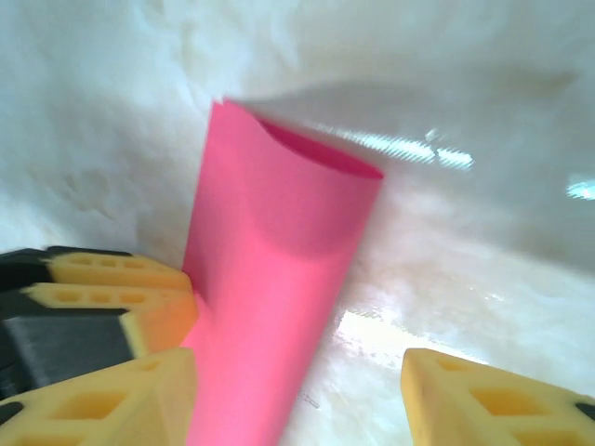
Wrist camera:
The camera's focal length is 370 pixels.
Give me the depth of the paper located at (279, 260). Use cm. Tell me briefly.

The distance between the lens and the paper located at (279, 260) is 14.2 cm.

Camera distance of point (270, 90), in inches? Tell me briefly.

The distance from the camera to point (270, 90) is 5.6 in.

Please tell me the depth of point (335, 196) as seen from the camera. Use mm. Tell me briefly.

In this image, the depth of point (335, 196) is roughly 129 mm.

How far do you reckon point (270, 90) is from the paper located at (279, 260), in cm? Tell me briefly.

A straight line from point (270, 90) to the paper located at (279, 260) would be 6.6 cm long.

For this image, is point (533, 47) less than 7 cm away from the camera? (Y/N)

N

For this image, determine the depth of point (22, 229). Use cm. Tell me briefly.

Point (22, 229) has a depth from the camera of 24.7 cm.

